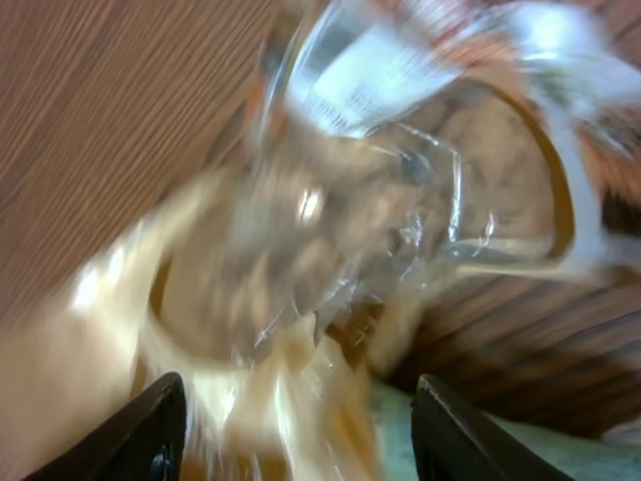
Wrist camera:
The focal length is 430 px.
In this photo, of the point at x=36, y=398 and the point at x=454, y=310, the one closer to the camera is the point at x=454, y=310.
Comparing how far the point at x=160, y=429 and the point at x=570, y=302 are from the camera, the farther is the point at x=570, y=302.
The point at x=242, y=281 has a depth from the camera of 7.8 in.
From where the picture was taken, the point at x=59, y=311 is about 10.4 in away.
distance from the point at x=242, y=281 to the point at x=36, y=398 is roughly 8.2 in
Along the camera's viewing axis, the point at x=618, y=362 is 5.6 in out.
